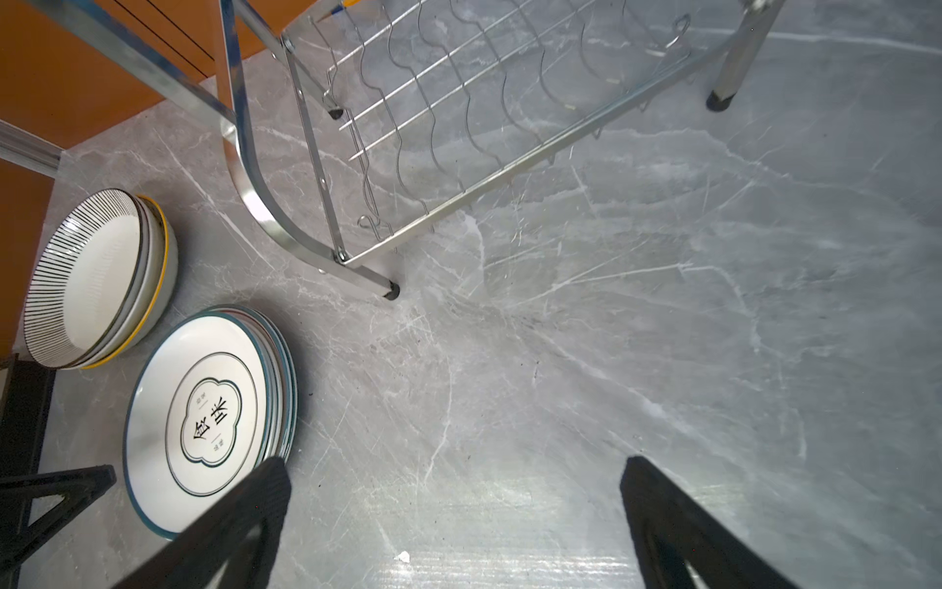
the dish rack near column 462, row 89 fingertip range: 354 mm
